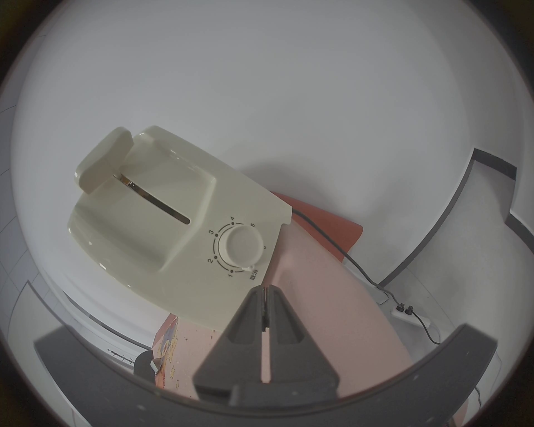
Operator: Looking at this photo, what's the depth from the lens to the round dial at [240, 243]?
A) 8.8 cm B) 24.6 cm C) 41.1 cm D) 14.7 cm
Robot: A
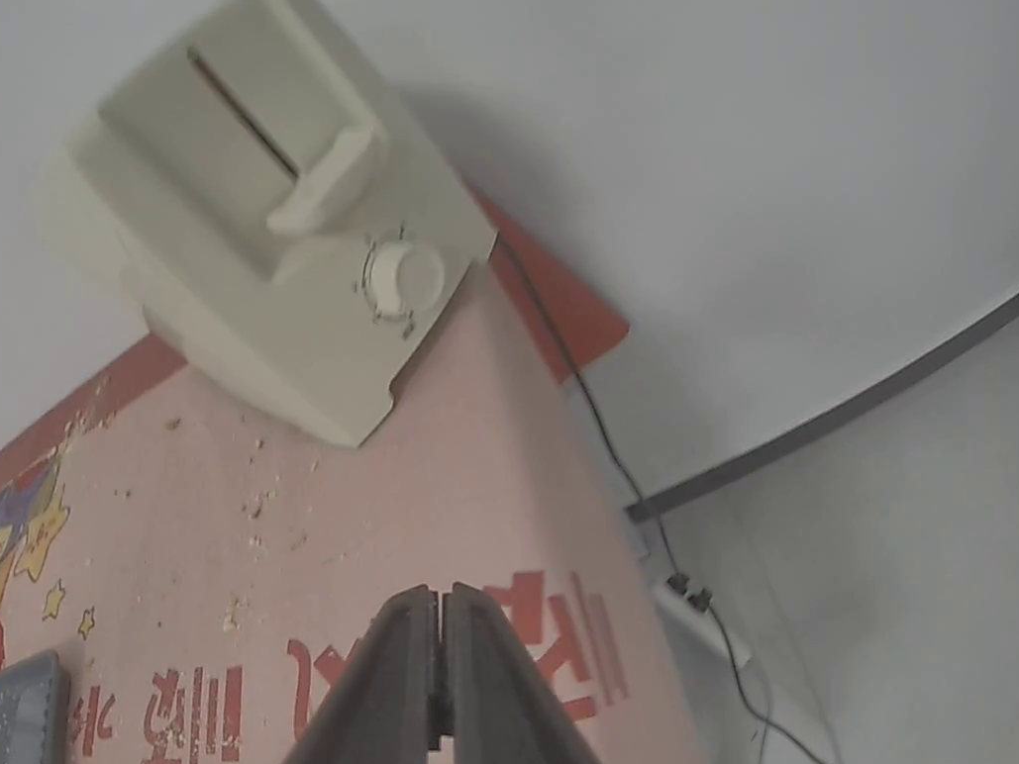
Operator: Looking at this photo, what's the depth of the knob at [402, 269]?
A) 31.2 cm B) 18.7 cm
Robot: B
